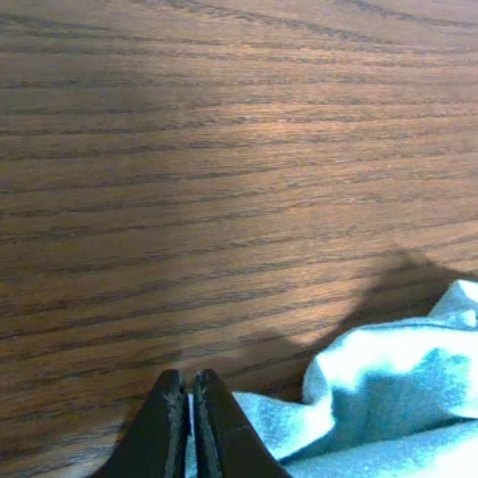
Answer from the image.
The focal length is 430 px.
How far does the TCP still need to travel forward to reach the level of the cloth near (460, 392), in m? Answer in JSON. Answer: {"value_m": 0.017}
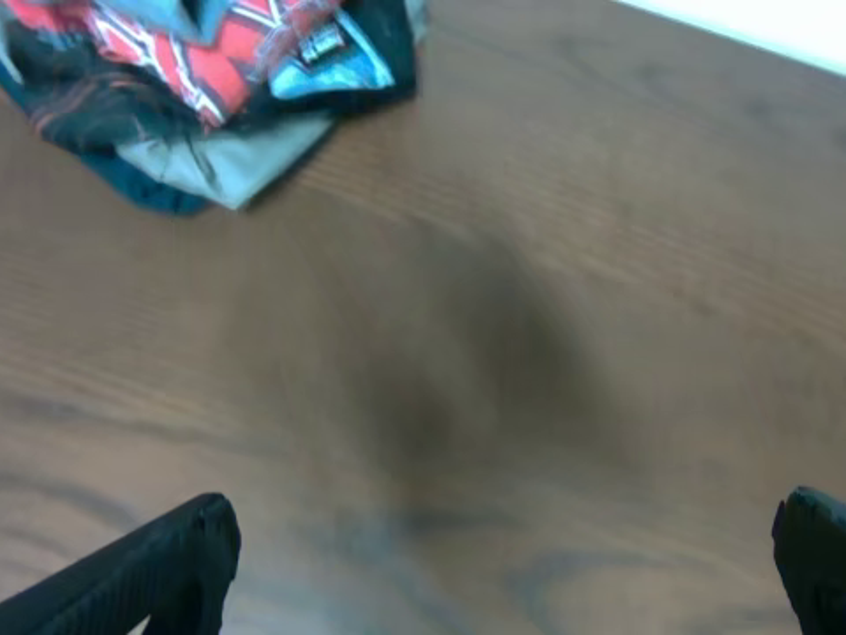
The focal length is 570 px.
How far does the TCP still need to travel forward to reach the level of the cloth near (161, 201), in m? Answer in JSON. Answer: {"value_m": 0.300}
